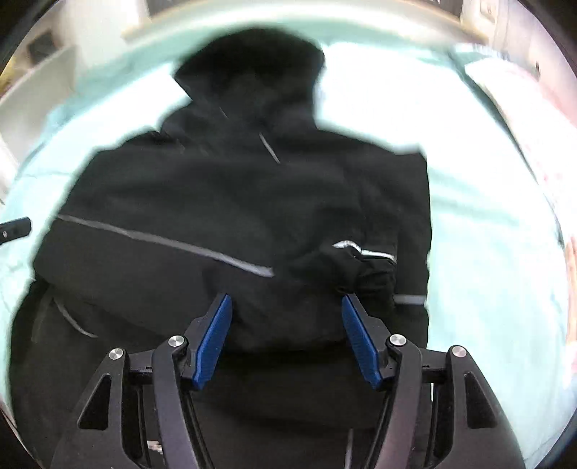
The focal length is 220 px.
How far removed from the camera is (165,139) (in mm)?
230

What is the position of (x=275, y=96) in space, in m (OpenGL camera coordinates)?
(-0.015, 0.192, -0.249)

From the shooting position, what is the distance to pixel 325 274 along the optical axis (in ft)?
0.480

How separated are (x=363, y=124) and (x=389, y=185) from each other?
13.7 cm

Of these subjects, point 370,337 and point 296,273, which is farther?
point 296,273

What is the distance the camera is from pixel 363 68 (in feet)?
1.108

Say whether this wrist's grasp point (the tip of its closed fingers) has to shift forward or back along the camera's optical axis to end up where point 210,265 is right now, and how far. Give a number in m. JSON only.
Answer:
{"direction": "forward", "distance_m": 0.025}

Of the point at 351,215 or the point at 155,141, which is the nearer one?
the point at 351,215

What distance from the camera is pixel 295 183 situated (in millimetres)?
175

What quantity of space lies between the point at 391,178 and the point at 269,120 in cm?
15.4

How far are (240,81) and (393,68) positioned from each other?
0.343m

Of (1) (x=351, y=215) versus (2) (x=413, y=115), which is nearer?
(1) (x=351, y=215)

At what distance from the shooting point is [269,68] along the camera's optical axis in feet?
0.900

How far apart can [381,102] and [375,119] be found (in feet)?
0.213

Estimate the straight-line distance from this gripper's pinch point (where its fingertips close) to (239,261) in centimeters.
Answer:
4.8

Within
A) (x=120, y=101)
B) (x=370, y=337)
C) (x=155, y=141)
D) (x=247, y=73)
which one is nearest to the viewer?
(x=370, y=337)

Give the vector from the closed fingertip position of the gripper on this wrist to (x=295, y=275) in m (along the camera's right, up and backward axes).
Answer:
(0.005, 0.013, -0.021)

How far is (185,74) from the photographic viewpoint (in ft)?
0.867

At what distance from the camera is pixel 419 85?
1.013ft

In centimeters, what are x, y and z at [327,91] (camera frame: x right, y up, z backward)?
(7.0, 25.2, -30.5)

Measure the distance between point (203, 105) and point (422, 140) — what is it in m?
0.307

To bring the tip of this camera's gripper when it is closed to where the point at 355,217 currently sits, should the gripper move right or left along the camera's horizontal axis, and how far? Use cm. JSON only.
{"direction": "right", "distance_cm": 5.1}

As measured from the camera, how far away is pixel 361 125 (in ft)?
0.844

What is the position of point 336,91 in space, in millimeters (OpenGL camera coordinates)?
(84, 251, -302)

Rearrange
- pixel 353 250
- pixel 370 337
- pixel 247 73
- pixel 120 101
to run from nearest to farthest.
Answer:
pixel 370 337
pixel 353 250
pixel 247 73
pixel 120 101

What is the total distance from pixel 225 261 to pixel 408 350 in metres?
0.128

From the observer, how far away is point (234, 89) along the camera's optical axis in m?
0.274
